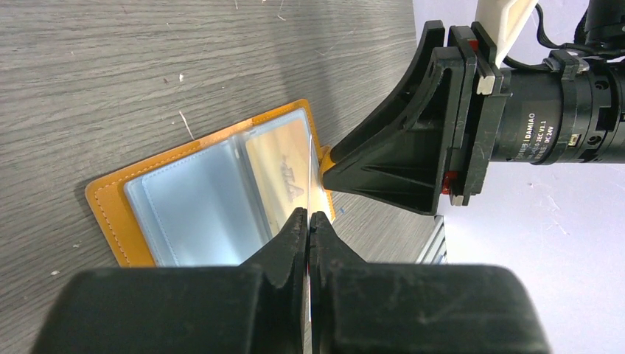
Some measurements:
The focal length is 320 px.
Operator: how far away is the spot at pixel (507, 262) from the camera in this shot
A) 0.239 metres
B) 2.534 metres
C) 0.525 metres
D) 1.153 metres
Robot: C)
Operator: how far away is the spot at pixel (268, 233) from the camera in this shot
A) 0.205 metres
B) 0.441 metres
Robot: A)
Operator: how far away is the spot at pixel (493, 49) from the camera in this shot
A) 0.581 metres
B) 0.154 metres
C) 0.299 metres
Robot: B)
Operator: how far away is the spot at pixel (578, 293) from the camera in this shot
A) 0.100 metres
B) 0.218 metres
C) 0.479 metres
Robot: C)
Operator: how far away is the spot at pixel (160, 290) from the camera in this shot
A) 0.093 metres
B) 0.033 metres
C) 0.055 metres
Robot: B)
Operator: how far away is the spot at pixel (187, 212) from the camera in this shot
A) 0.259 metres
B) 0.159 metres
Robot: B)
